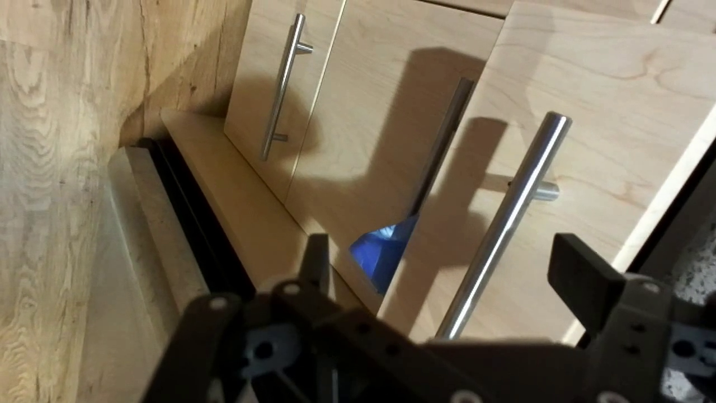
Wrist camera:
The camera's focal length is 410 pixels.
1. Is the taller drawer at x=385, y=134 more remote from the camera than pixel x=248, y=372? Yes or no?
Yes
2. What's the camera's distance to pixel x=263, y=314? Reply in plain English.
Pixel x=263, y=314 lies at roughly 11.2 centimetres from the camera.
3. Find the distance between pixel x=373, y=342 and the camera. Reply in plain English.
From the lens, pixel x=373, y=342 is about 8.7 centimetres away.
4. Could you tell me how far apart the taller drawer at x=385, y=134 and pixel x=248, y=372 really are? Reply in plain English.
Straight-line distance, the taller drawer at x=385, y=134 to pixel x=248, y=372: 33.2 centimetres.
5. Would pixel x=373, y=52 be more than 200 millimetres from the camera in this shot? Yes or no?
Yes
